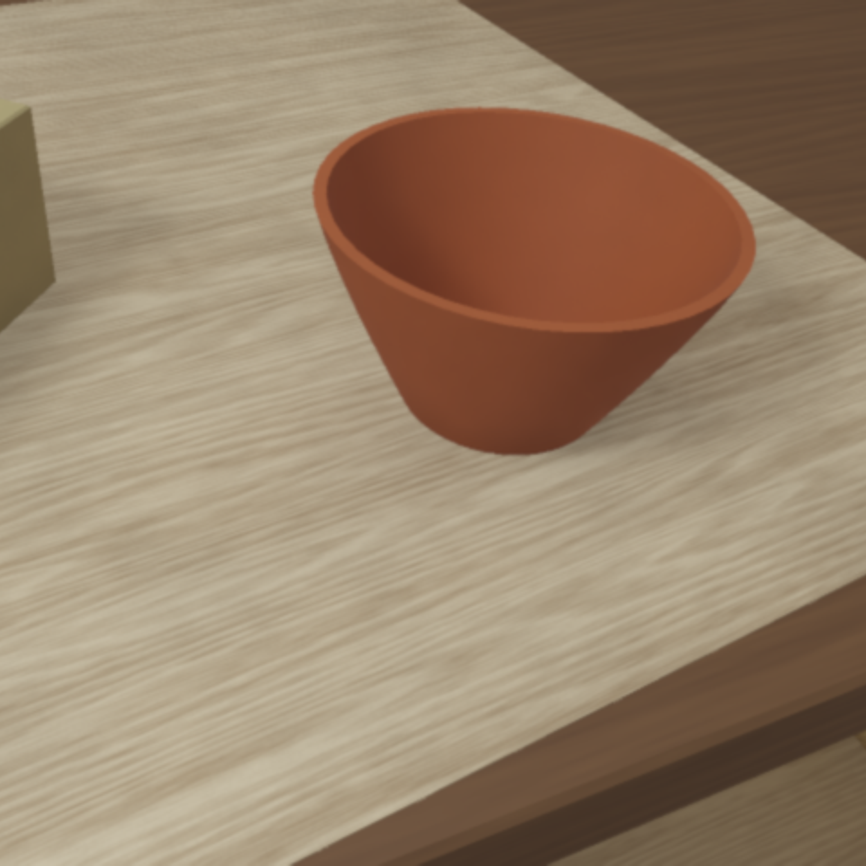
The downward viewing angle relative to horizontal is 40°.
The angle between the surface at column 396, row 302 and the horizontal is 71°.
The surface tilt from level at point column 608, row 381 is 66°.
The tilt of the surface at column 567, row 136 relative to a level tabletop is 71°.
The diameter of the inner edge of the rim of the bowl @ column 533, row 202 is 10.8 cm.
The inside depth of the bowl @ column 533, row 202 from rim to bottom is 5.9 cm.
